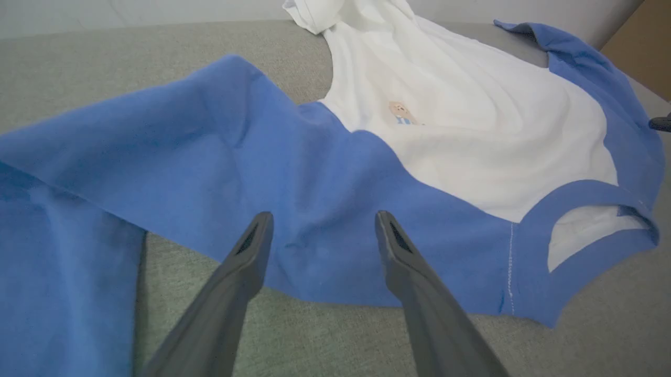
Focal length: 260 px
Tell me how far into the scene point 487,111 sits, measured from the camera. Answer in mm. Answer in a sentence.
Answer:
The z-distance from the camera to point 487,111 is 209 mm.
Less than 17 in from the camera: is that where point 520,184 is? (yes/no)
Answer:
Yes.
